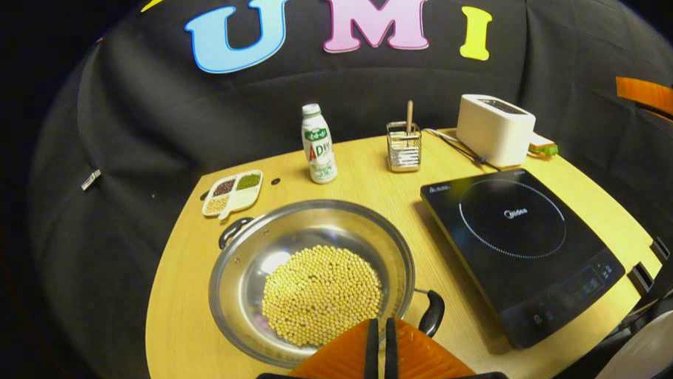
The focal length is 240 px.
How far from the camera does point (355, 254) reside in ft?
1.104

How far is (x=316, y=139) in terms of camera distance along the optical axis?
492 millimetres

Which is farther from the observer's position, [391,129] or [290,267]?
[391,129]

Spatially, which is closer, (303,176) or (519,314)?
(519,314)

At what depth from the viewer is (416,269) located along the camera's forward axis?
0.319 metres

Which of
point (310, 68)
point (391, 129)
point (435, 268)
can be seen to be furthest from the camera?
point (391, 129)

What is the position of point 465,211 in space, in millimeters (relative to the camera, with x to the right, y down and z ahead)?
(202, 37, 333)

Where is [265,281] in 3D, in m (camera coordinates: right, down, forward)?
(-0.110, 0.149, 0.317)

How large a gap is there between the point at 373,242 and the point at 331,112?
1.841 ft

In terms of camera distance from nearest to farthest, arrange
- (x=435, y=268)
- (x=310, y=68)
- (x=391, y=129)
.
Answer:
(x=435, y=268), (x=310, y=68), (x=391, y=129)

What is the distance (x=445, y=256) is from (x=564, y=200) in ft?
1.167

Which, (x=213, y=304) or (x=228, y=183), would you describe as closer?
(x=213, y=304)

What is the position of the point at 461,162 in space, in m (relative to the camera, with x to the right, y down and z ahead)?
(0.313, -0.087, 0.541)

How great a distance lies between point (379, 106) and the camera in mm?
736

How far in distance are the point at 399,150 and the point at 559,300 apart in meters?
0.461

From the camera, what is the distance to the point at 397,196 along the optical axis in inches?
18.62

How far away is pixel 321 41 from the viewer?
59.9 cm

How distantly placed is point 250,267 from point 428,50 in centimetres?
84.7

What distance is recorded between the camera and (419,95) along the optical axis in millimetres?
722

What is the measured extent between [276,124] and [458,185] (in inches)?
23.02

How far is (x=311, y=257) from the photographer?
344mm

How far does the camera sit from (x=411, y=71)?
0.674m

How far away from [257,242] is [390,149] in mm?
365
